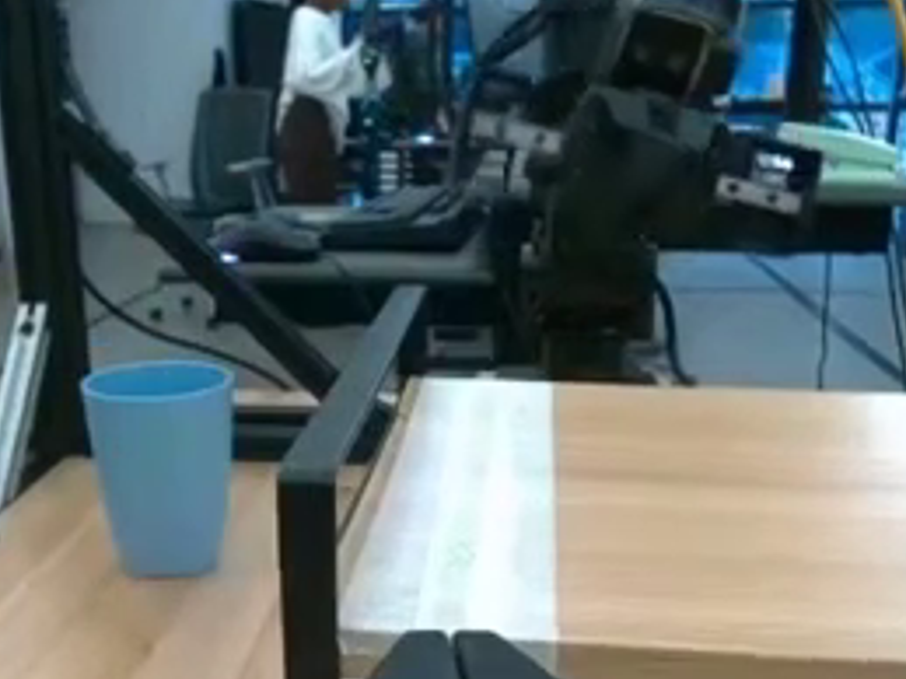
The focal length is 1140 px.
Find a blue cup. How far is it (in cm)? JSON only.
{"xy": [159, 404], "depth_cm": 58.0}
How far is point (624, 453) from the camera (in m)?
0.32
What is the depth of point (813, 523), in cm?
26.7
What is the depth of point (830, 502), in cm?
28.0
